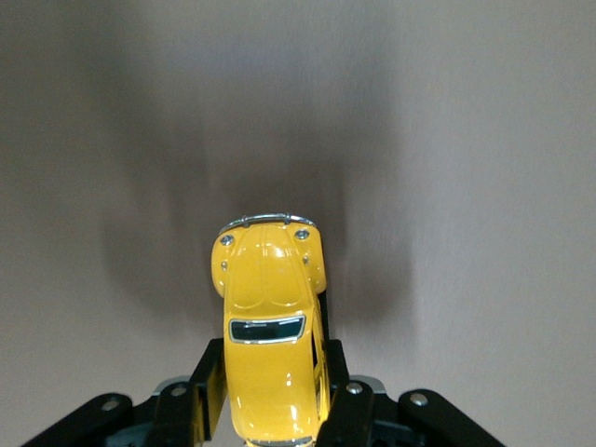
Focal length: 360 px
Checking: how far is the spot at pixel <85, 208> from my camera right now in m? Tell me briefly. About 0.163 m.
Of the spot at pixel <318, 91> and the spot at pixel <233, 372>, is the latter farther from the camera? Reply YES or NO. NO
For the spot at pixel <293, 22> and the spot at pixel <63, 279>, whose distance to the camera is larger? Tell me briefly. The spot at pixel <63, 279> is further.
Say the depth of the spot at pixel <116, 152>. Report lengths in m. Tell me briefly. About 0.158 m from the camera.
